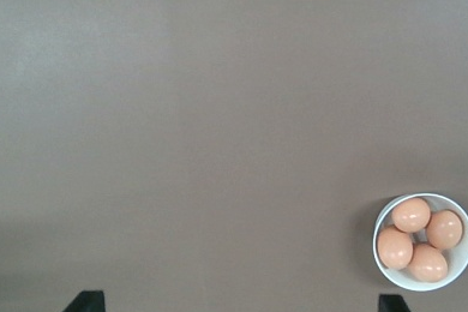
What does the smooth tan egg near (411, 216) measure across in mm? Leave out the unit.
46

Please work out how wide the small smooth tan-orange oval egg near (395, 244) is. In mm, please. Leave out the unit.
40

How far back from the lens is the smooth tan egg near (411, 216) in mm? Leave out the unit.
534

Quick one: depth of the small smooth tan-orange oval egg near (395, 244) in mm? Leave out the unit.
537

